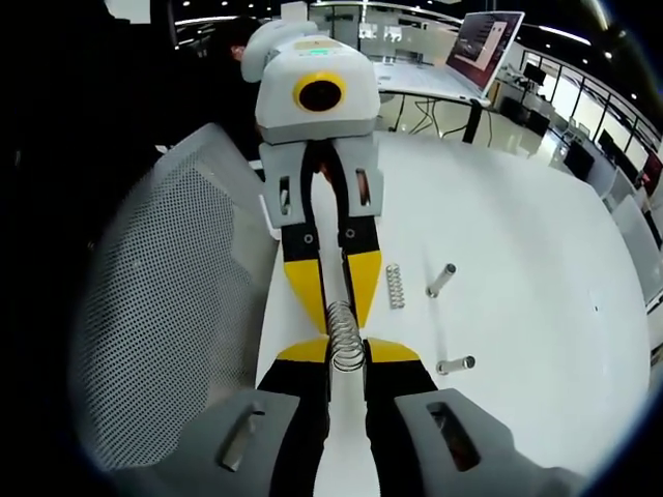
real distance the spring at column 344, row 333 to the spot at column 244, row 243: 20.2 cm
viewer distance to the spring at column 344, row 333: 12.0 cm
camera-to-spot at column 217, row 354 distance: 18.6 cm
the spot at column 487, row 130 camera depth: 238.4 cm
depth of the spot at column 379, row 187: 13.9 cm
